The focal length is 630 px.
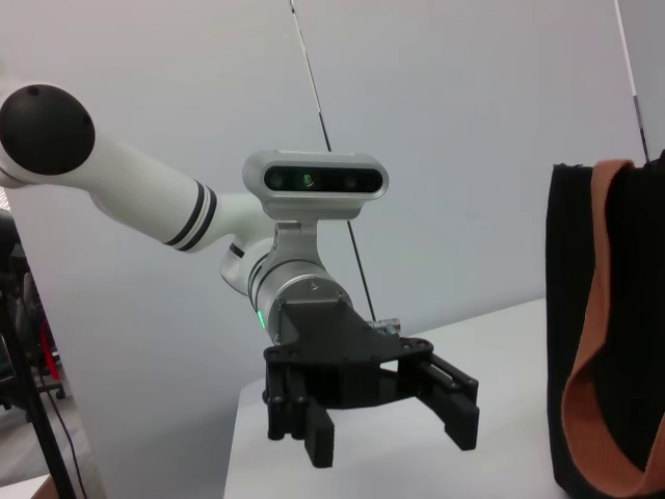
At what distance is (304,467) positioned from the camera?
1.927 ft

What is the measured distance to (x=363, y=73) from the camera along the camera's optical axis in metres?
0.810

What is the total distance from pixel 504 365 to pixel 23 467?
185.9cm

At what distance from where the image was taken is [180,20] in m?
0.780

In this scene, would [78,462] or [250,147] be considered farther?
[78,462]

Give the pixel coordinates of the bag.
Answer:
(581, 312)

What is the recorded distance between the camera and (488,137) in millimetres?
837

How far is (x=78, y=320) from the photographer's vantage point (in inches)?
32.21

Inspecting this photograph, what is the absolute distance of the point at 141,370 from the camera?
0.833 m

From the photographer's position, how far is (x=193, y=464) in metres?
0.854

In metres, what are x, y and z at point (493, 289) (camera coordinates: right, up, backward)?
(0.210, -0.053, -0.861)

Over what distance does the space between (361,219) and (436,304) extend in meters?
0.156

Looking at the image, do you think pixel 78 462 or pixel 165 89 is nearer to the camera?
pixel 165 89

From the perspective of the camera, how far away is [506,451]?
51.8cm

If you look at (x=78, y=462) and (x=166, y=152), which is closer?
(x=166, y=152)

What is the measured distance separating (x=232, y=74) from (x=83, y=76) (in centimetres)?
17.9

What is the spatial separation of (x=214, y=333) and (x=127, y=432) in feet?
0.576

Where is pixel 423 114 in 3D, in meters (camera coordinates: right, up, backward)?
(0.110, 0.178, -0.825)
